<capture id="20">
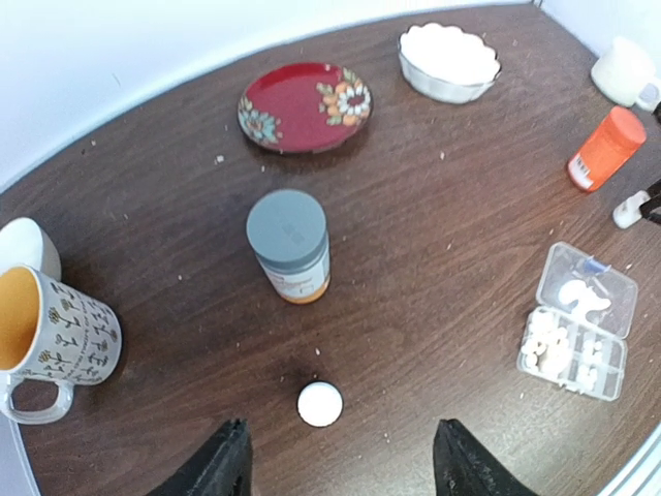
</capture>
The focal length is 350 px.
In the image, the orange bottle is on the right.
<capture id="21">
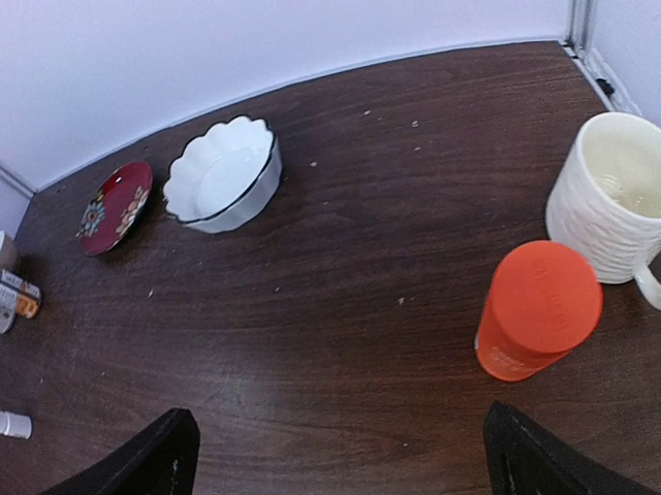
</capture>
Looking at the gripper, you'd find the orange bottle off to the right in this shot.
